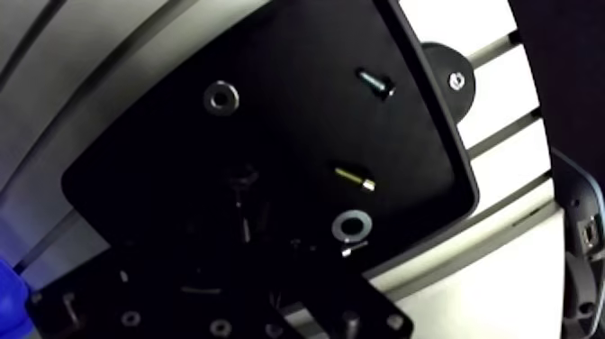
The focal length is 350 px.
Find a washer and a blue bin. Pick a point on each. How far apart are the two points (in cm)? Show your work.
Washer: pixel (354, 215), depth: about 19.1 cm
Blue bin: pixel (15, 296), depth: about 21.7 cm
Gap across the image: about 29.6 cm
Depth gap = 21.7 - 19.1 = 2.6 cm
Total distance = sqrt(gap across the image^2 + depth gap^2) = sqrt(29.6^2 + 2.6^2) = 29.7 cm
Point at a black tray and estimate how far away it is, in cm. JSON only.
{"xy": [311, 123], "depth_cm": 16.7}
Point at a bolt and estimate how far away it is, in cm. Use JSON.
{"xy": [456, 77], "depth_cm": 15.0}
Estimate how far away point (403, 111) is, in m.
0.164
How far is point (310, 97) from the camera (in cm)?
16.1
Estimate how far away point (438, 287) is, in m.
0.226
